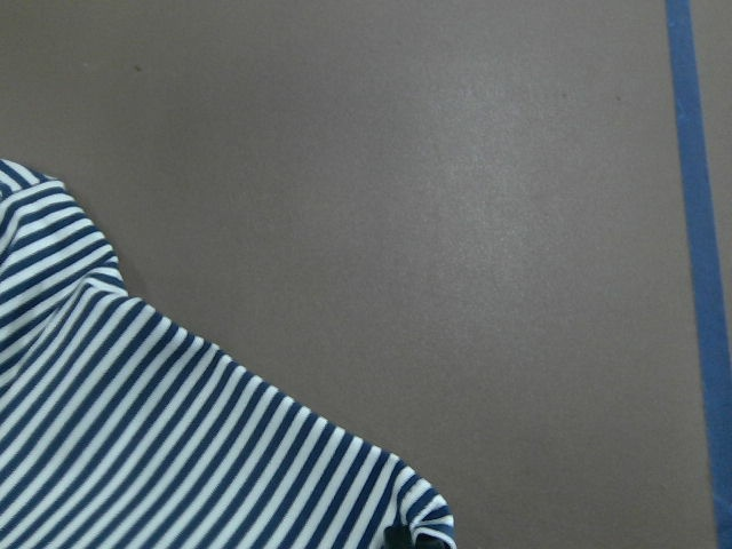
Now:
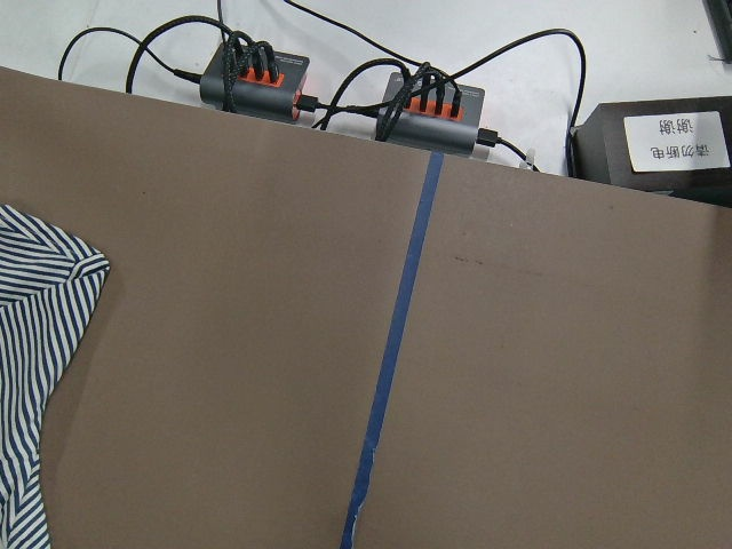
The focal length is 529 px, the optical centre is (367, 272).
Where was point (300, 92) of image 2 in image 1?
out of view
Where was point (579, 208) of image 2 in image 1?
out of view
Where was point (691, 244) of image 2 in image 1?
out of view
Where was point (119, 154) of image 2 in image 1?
[85, 16]
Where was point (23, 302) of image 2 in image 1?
out of view
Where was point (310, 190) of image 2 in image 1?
[458, 34]
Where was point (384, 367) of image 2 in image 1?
[699, 335]
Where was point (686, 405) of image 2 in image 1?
out of view
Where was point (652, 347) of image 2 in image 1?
out of view
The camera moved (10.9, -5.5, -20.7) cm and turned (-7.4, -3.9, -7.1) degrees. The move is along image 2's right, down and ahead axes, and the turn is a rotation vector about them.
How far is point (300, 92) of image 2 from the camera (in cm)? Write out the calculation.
In image 1: out of view, so can't triangulate
Estimated depth ≈ 51.1 cm
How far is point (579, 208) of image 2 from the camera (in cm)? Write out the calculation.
In image 1: out of view, so can't triangulate
Estimated depth ≈ 39.4 cm
